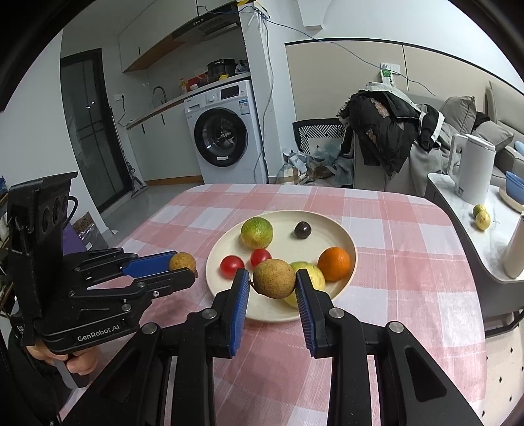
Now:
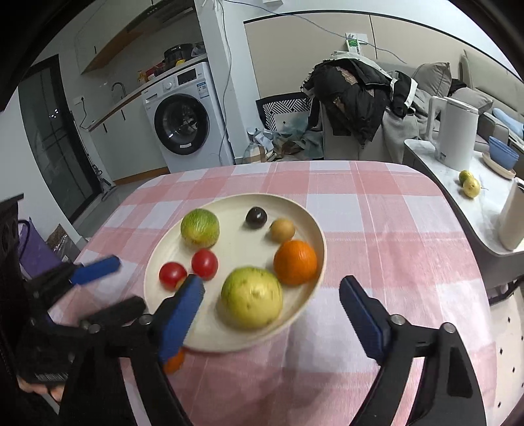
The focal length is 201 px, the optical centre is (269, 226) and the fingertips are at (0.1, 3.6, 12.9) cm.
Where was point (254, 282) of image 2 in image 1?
[310, 271]
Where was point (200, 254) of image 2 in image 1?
[259, 251]
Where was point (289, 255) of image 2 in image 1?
[331, 257]
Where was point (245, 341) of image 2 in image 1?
[289, 315]
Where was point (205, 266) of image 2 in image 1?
[264, 260]
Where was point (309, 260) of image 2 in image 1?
[346, 262]
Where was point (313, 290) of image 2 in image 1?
[345, 285]
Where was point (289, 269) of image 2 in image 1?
[330, 267]
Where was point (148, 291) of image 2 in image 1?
[210, 277]
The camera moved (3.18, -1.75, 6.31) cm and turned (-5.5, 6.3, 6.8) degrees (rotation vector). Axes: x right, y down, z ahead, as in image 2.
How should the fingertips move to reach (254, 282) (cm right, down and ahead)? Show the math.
Same point in image 1: (310, 271)
Lens distortion: small
With the camera's turn undone = (310, 271) rotated by (5.5, -6.3, -6.8) degrees = (291, 247)
Shift in x = 291 - 254 = 37 px
Pixels from centre = 291 - 269 = 22 px
Depth = (focal length × move right - pixels from centre × move ahead) / shift = (201 × 3.18 - 22 × 6.31) / 37 = (639.18 - 138.82) / 37 = 500.36 / 37 = 13.5 cm
Right of the camera = (x - centre x) × depth / focal length = (254 - 269) × 13.5 / 201 = -1.0 cm
Down from the camera = (y - centre y) × depth / focal length = (282 - 226) × 13.5 / 201 = 3.8 cm
Offset = (right, down, depth) - fingertips = (-1.0, 3.8, 13.5) - (0.1, 3.6, 12.9) = (-1.1, 0.2, 0.6) cm
Would the fingertips close on that exact spot? yes
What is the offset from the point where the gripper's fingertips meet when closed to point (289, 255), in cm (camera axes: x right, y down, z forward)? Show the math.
Same point in image 1: (331, 257)
Lens distortion: small
With the camera's turn undone = (331, 257) rotated by (5.5, -6.3, -6.8) degrees = (309, 231)
Shift in y = 231 - 255 = -24 px
Pixels from centre = 231 - 226 = 5 px
Depth = (focal length × move down - pixels from centre × move ahead) / shift = (201 × (-1.75) - 5 × 6.31) / (-24) = (-351.75 - 31.55) / (-24) = -383.3 / (-24) = 16.0 cm
Right of the camera = (x - centre x) × depth / focal length = (289 - 269) × 16.0 / 201 = 1.6 cm
Down from the camera = (y - centre y) × depth / focal length = (255 - 226) × 16.0 / 201 = 2.3 cm
Offset = (right, down, depth) - fingertips = (1.6, 2.3, 16.0) - (0.1, 3.6, 12.9) = (1.5, -1.3, 3.1) cm
Would the fingertips close on that exact spot? no
